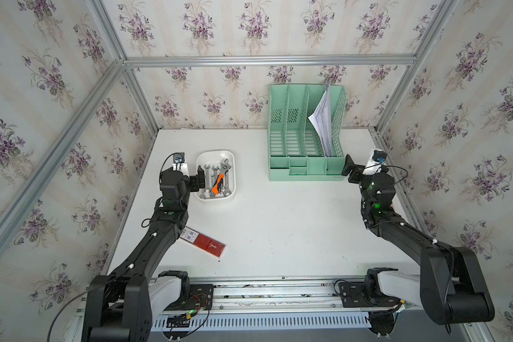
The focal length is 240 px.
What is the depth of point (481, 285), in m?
0.422
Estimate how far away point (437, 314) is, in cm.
42.1
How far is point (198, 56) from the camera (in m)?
0.972
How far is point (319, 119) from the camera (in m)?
0.903
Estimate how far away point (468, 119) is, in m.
0.774
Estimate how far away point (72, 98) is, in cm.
72.6
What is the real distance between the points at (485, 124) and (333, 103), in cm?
52.9
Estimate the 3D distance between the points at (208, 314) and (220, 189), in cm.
44.3
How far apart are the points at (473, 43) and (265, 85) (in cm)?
73.8
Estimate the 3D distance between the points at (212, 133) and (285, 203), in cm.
54.1
